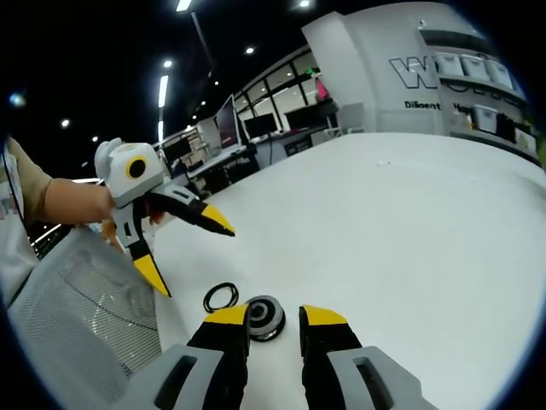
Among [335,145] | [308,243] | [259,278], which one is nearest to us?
[259,278]

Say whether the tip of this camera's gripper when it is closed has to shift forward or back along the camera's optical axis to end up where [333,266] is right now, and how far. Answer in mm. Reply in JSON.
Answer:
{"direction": "forward", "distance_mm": 63}

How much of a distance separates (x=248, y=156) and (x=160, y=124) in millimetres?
3808

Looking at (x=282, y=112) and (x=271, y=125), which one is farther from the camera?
(x=282, y=112)

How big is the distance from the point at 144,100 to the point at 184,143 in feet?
3.990

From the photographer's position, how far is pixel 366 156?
1.611 feet

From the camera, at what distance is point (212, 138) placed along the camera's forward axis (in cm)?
409.8

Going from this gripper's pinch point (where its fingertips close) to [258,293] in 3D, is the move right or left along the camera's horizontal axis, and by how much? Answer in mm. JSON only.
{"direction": "left", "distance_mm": 23}

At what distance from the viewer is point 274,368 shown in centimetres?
10.7

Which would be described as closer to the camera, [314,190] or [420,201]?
[420,201]

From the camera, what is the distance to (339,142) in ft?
2.640

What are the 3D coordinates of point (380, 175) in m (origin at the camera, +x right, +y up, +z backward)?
(0.235, 0.090, -0.350)

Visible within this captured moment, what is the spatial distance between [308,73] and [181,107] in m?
2.666

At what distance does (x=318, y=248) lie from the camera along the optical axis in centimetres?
22.2

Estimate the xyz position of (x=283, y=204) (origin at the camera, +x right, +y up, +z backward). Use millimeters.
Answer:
(17, 23, -365)

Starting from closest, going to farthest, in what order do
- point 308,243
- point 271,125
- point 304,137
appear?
point 308,243
point 304,137
point 271,125

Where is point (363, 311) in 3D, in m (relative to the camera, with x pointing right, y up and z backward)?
(0.077, -0.083, -0.129)

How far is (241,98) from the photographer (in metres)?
3.649

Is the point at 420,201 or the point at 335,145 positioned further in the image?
the point at 335,145

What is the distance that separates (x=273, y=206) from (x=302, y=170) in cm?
21.9

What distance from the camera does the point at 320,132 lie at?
6.519 feet

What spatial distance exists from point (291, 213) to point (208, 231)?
0.177m

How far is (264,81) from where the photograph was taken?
120.05 inches

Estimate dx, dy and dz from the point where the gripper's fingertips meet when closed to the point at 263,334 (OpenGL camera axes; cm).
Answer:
(-1.4, -3.8, -0.3)

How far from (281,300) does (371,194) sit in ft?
0.801

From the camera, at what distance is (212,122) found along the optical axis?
160.71 inches

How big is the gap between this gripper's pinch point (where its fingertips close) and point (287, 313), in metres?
0.043
